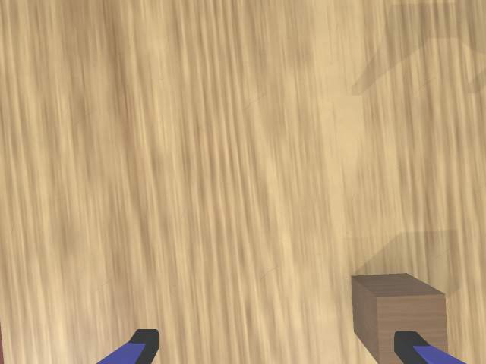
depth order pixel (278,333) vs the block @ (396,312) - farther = Pixel (278,333).
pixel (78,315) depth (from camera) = 0.286 m.
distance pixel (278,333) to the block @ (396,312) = 0.112 m.
